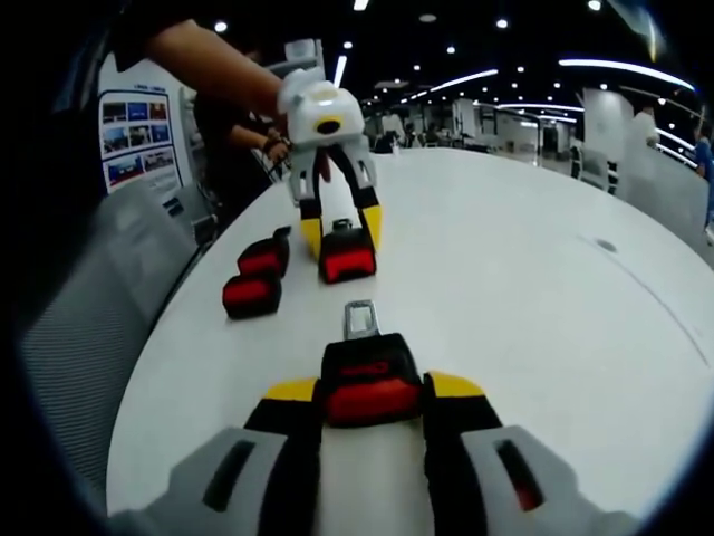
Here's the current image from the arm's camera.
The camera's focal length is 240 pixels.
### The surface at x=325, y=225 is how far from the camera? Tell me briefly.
Somewhere near 14 in.

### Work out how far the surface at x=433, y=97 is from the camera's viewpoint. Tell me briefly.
The camera is 180 in from the surface at x=433, y=97.

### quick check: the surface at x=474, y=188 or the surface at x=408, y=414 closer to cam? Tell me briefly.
The surface at x=408, y=414 is nearer.

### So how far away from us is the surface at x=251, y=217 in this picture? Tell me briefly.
About 19 in from the camera.

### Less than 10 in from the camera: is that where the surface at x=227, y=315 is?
Yep

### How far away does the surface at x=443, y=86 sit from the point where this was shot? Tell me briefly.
About 170 in from the camera.

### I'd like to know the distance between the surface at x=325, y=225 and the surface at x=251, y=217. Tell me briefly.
About 9 in.

